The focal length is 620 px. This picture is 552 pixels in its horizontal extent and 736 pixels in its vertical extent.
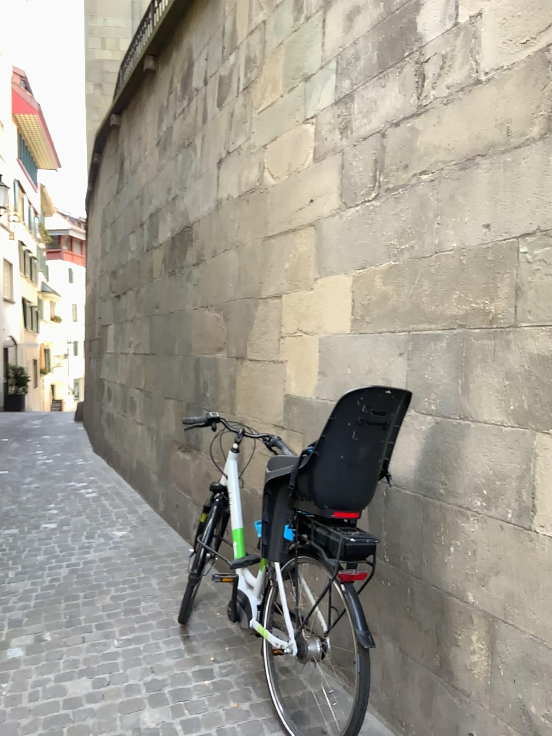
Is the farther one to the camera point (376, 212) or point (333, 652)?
point (333, 652)

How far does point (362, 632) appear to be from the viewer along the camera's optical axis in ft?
7.68

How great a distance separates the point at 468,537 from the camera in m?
1.99

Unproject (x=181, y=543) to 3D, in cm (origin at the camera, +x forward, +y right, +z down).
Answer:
(449, -70, 129)

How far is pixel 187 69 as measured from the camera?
481 cm

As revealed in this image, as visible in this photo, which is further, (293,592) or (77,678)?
(77,678)

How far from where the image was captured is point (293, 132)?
3135 mm

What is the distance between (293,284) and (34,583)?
7.96 feet

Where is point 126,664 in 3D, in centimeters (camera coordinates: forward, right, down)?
(283, -69, 137)

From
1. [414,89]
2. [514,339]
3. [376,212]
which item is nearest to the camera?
[514,339]

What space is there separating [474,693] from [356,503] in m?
0.69

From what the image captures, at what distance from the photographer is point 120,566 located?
401 cm

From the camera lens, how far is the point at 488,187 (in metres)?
1.96

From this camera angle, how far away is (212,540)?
3242 mm

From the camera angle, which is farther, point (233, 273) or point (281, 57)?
point (233, 273)

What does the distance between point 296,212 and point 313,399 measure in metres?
0.95

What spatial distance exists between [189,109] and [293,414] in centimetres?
285

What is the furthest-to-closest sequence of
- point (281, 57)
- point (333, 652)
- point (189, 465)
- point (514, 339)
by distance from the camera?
point (189, 465) > point (281, 57) > point (333, 652) > point (514, 339)

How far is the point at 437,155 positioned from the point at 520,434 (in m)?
1.02

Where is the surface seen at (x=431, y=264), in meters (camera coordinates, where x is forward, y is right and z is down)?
(2.19, 0.55, -0.36)

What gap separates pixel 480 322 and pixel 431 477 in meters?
0.57

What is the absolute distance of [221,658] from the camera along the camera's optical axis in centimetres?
283

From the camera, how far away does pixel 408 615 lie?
7.37 ft
